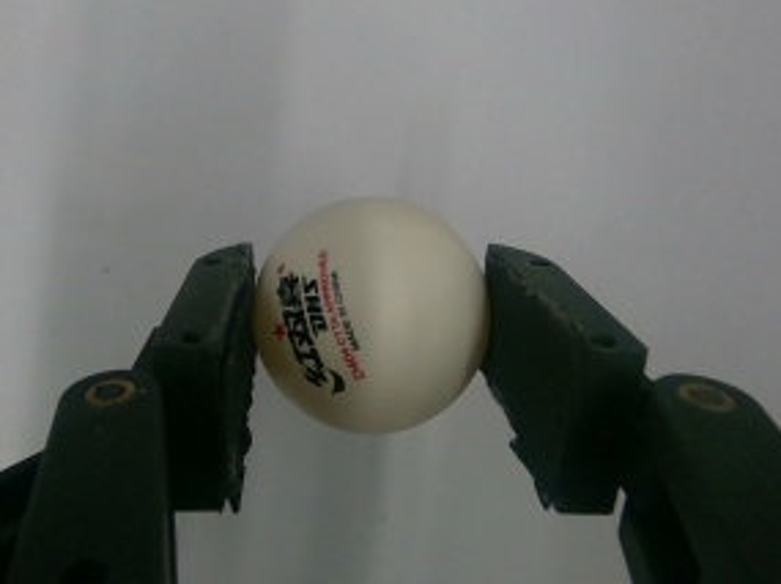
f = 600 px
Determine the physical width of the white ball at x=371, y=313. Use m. Maybe 0.034 m.
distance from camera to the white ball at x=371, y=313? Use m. Its depth is about 0.079 m.
